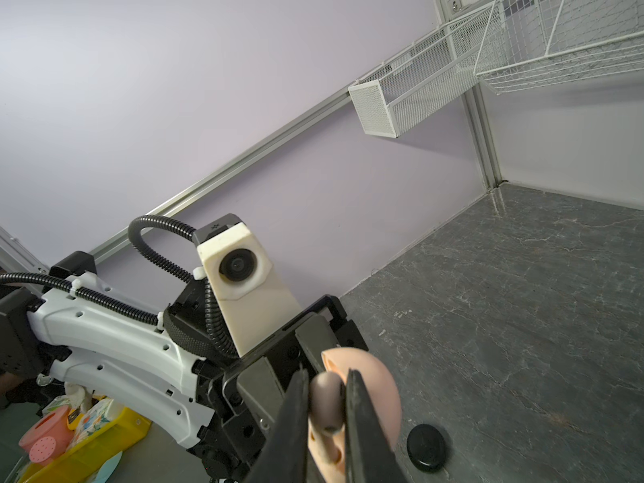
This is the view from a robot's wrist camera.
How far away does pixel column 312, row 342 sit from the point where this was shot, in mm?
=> 164 millimetres
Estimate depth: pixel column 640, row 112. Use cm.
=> 41.2 centimetres
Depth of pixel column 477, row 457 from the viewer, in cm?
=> 33.0 centimetres
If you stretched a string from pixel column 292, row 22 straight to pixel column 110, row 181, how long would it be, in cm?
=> 47.7 centimetres
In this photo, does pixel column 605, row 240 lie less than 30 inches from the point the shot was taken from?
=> yes
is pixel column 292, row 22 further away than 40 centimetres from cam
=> yes
